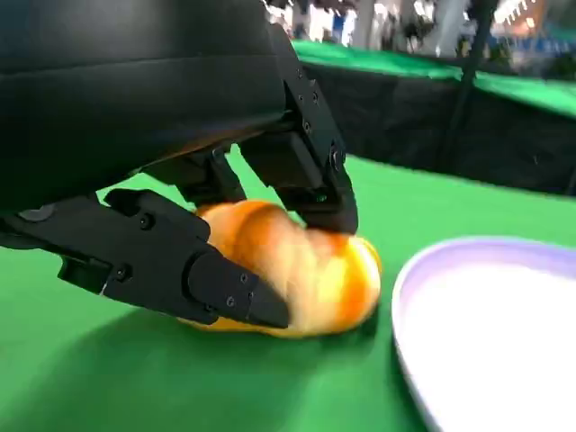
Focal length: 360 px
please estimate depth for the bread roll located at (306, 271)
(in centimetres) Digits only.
13.5
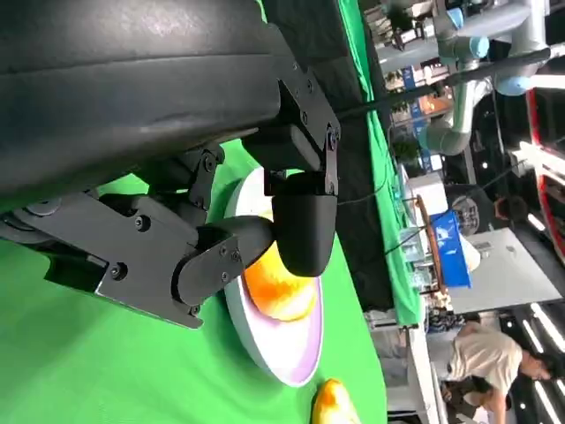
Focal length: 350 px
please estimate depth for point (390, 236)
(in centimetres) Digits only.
97.2
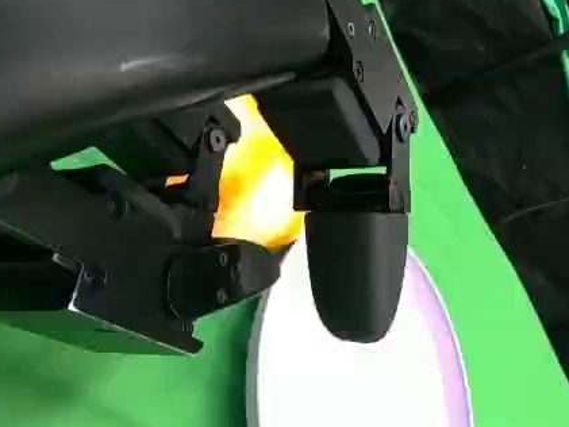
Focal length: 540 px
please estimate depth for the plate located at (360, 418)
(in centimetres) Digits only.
28.2
